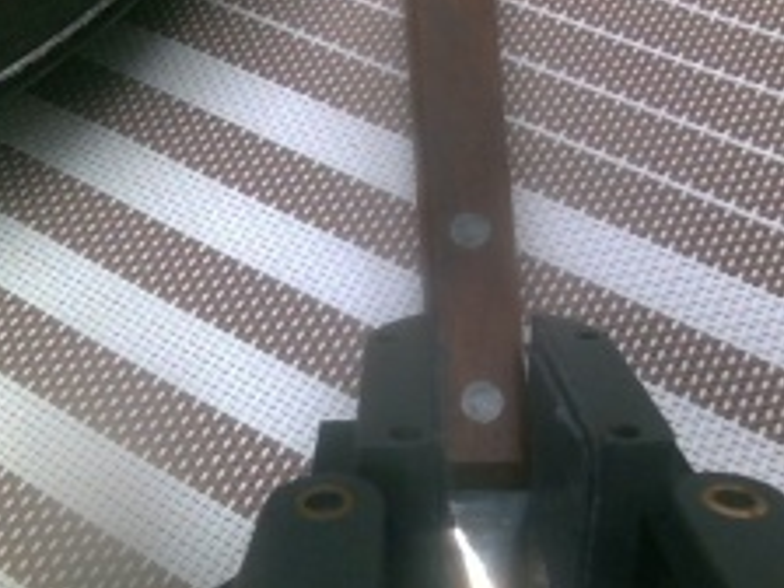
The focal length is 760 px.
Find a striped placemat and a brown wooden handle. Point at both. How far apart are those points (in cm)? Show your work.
Striped placemat: pixel (19, 348), depth ≈ 11.8 cm
Brown wooden handle: pixel (467, 225), depth ≈ 10.3 cm
Gap in the image plane ≈ 7.0 cm
Depth gap = 11.8 − 10.3 = 1.5 cm
Distance = √(gap in the image plane² + depth gap²) = √(7.0² + 1.5²) = 7.2 cm
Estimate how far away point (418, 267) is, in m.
0.11
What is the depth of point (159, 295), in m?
0.12
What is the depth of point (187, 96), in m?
0.14
